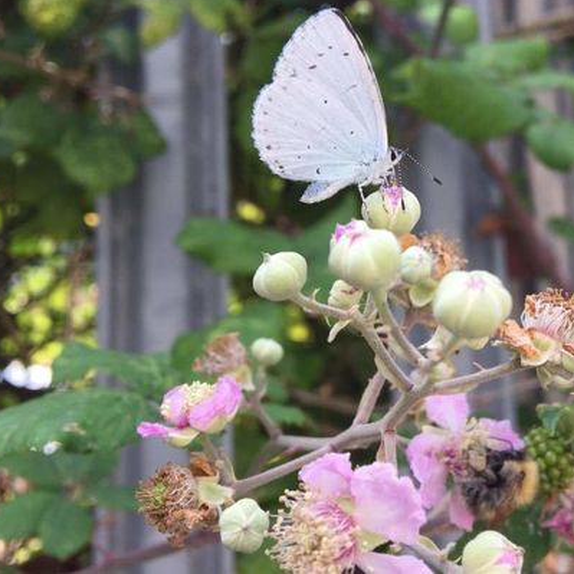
**open gripper how much for the pink flower seen at [347, 520]? Round it. Spell it out.**
two centimetres

**What's the minimum gripper opening that fits around the butterfly seen at [324, 112]? Round it. Spell it out.**
two centimetres

**I want the one farther from the camera, the butterfly seen at [324, 112] or the pink flower seen at [347, 520].**
the butterfly

